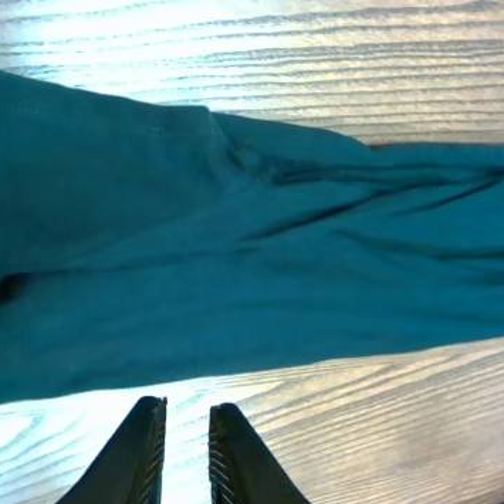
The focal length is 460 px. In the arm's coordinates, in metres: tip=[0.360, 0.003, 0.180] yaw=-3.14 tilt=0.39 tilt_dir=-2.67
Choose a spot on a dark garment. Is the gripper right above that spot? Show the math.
Dark garment: pixel (199, 243)
Going straight down, the gripper lands at: (79, 234)
Gap right in the image ~ 0.071 m
Gap up in the image ~ -0.011 m
Image right, in the arm's axes = (cos(yaw), sin(yaw)) = (cos(-3.14), sin(-3.14)) = (-1.000, -0.002)
Image up, in the arm's axes = (-sin(yaw), cos(yaw)) = (0.002, -1.000)
Move = gap right * image right + gap up * image up = 0.071 * (-1.000, -0.002) + (-0.011) * (0.002, -1.000) = (-0.071, 0.011) m
New position = tip + move = (0.360, 0.003) + (-0.071, 0.011) = (0.289, 0.014) m
Distance to move = sqrt((-0.071)**2 + 0.011**2) = 0.072 m
Lined up (within 0.02 m)? 0.072 >= 0.02, so no
